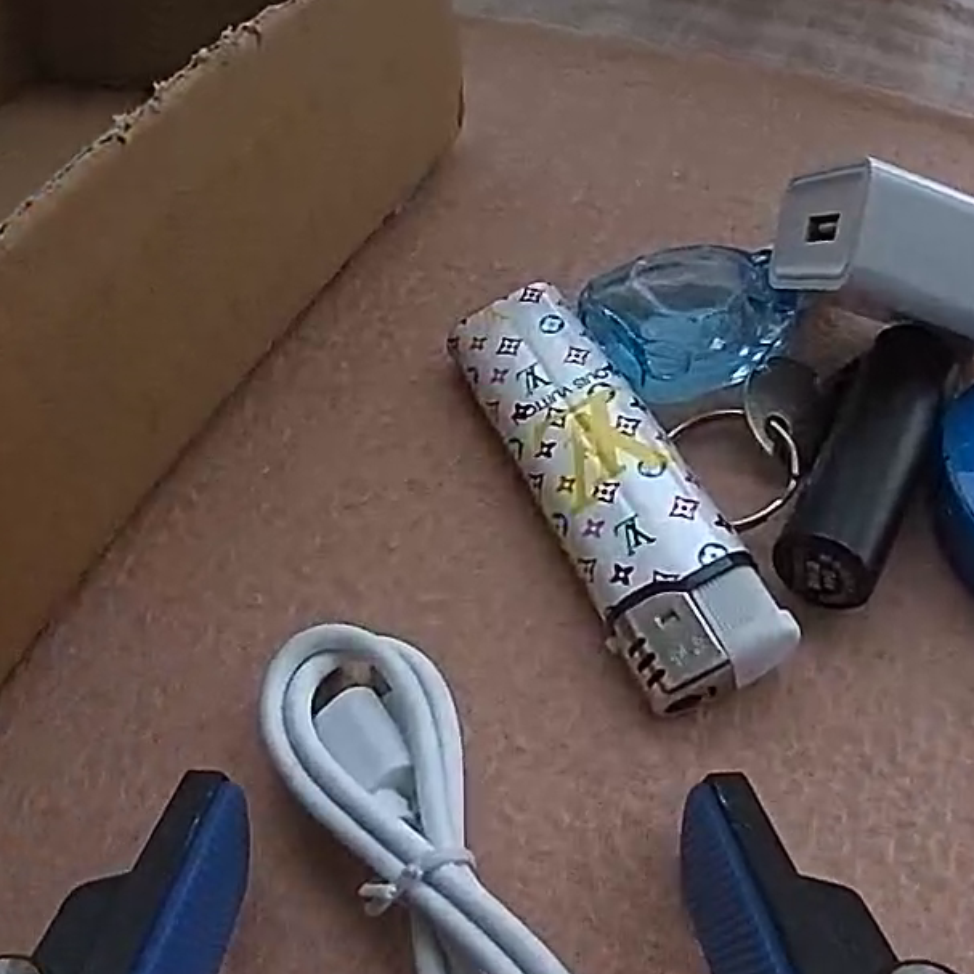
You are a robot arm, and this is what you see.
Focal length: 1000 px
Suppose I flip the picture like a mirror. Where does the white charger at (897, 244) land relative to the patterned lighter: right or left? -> left
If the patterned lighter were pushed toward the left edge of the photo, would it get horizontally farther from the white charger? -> yes
